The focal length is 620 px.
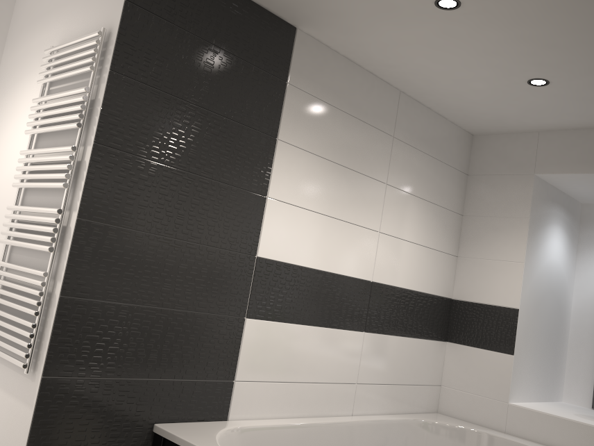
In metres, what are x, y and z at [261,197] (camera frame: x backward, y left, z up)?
(-2.83, 0.16, 0.12)

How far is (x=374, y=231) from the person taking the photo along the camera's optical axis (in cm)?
346

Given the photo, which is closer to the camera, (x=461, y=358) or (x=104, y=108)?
(x=104, y=108)

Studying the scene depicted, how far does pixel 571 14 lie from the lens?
95.5 inches

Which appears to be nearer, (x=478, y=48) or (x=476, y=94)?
(x=478, y=48)

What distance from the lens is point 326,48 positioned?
122 inches

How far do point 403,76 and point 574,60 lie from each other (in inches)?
34.4

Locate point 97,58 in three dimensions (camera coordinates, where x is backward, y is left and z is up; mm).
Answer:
(-2271, 750, 619)

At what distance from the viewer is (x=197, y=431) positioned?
2.45 metres

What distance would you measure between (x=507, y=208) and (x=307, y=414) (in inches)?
73.3

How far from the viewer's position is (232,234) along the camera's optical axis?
8.90 ft

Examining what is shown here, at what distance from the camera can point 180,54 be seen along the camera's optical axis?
246 cm

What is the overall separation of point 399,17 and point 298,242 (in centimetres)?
114

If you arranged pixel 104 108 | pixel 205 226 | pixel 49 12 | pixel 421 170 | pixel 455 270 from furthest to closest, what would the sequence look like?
1. pixel 455 270
2. pixel 421 170
3. pixel 49 12
4. pixel 205 226
5. pixel 104 108

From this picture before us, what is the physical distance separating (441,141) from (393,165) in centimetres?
56

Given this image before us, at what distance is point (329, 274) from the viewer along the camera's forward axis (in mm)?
3194

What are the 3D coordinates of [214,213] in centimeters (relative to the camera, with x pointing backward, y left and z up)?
(-263, 35, 4)

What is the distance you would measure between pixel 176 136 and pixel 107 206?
414 millimetres

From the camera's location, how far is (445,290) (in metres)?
4.04

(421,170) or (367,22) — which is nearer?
(367,22)

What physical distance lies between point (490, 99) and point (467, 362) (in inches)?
64.6

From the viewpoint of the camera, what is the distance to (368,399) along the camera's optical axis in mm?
3485

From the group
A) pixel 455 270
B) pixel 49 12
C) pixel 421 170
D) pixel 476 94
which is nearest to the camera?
pixel 49 12
